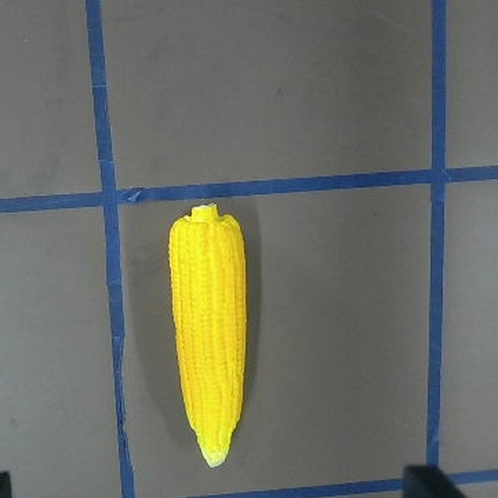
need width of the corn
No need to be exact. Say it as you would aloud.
five centimetres
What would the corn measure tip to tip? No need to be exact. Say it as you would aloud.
nineteen centimetres
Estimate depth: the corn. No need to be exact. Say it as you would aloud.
forty-two centimetres
